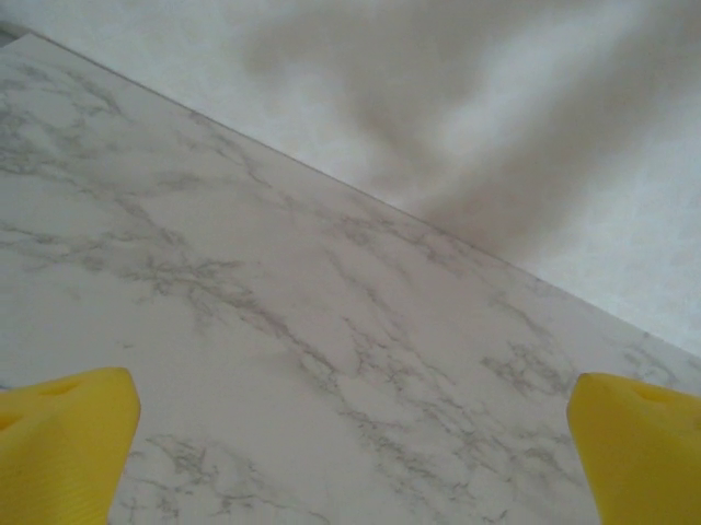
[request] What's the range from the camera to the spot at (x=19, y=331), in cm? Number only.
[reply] 27.5
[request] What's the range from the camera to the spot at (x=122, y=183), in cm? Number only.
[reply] 37.9
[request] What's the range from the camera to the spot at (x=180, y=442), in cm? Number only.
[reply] 27.8
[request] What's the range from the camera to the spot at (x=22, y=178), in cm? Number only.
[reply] 33.9
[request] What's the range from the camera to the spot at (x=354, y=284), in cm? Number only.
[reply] 42.6
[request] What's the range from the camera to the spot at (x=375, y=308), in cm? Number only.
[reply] 42.0
